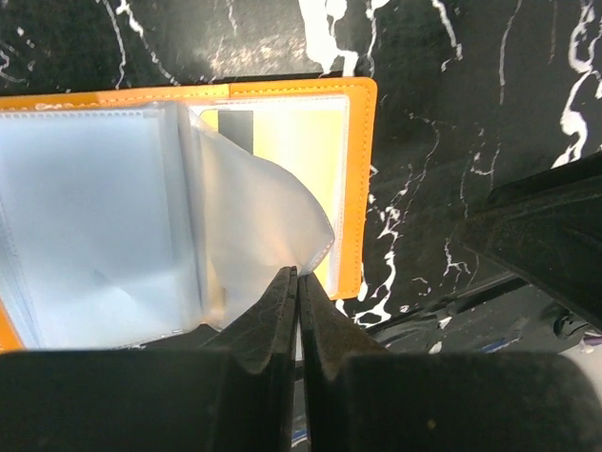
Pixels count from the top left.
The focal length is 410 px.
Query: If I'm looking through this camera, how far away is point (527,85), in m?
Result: 0.199 m, roughly.
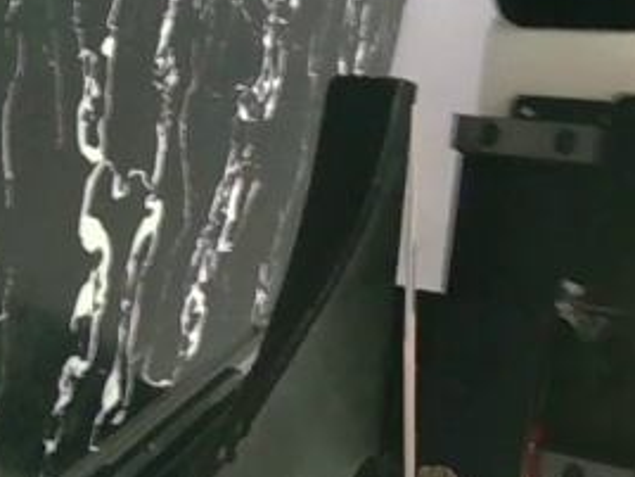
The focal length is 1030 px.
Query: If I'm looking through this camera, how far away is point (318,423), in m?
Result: 0.222 m, roughly.
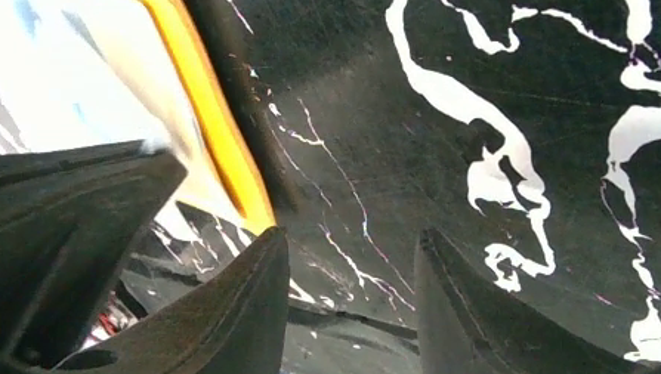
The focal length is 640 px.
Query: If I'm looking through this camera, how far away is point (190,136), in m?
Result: 0.215 m, roughly.
